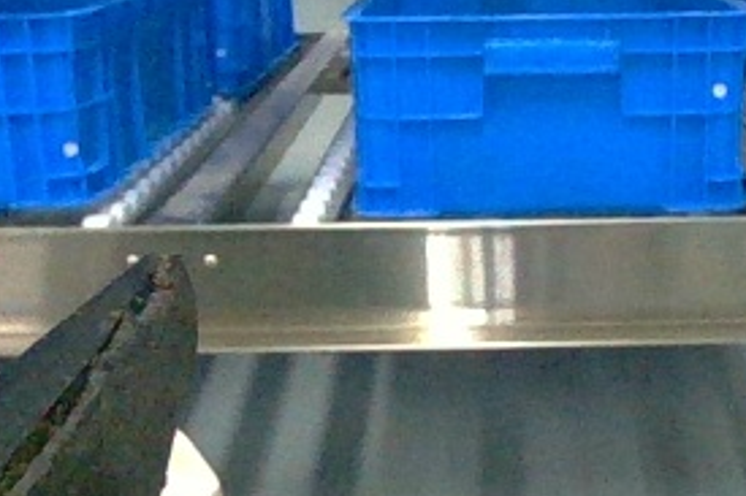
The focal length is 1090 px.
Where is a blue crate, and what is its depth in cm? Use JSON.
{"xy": [533, 85], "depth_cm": 83.6}
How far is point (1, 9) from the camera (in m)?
1.260
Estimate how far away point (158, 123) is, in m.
1.070
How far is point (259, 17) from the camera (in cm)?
142.1
